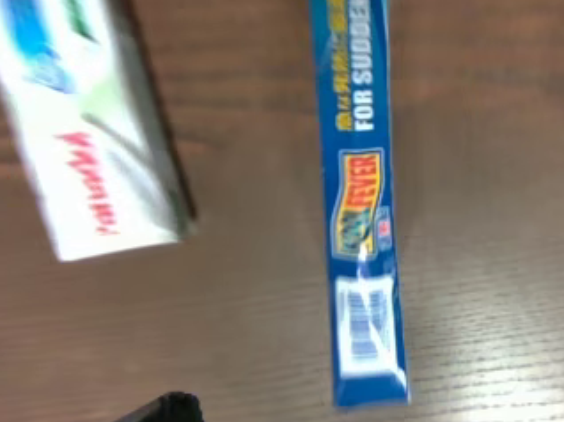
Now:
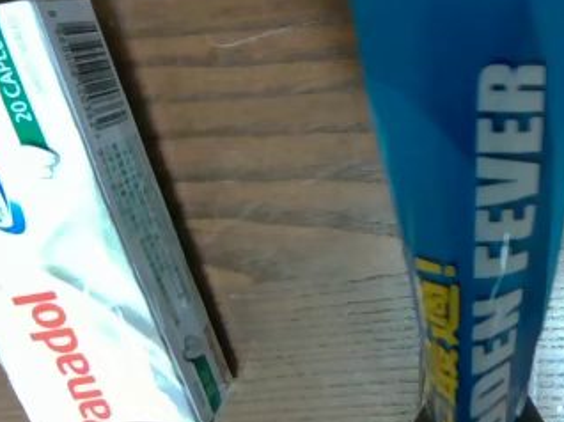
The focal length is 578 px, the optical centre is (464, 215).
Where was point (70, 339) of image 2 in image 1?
[93, 166]
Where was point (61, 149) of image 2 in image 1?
[98, 37]
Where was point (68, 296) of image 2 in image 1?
[95, 136]
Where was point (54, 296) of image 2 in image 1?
[85, 135]
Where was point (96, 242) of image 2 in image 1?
[116, 99]
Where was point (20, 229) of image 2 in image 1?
[66, 89]
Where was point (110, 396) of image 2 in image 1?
[116, 209]
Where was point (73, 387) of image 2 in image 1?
[91, 200]
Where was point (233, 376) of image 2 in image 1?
[193, 220]
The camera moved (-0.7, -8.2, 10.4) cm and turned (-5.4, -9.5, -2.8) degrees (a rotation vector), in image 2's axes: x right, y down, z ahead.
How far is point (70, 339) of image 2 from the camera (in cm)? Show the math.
Same point in image 1: (93, 166)
Lens distortion: too large to triangulate
Depth ≈ 14.8 cm
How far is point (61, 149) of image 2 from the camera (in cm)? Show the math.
Same point in image 1: (98, 37)
Lens distortion: too large to triangulate
Depth ≈ 13.3 cm
